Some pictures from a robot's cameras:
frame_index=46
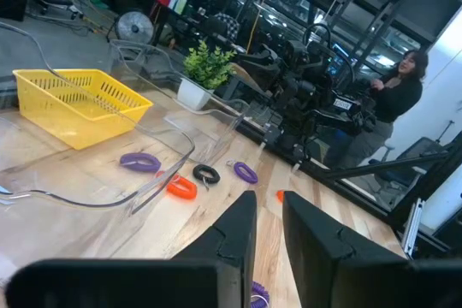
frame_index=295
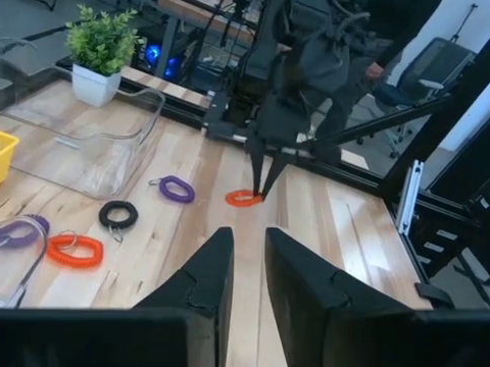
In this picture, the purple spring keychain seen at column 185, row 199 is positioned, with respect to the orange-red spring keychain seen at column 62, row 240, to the right.
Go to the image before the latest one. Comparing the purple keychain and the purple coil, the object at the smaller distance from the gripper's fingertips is the purple coil.
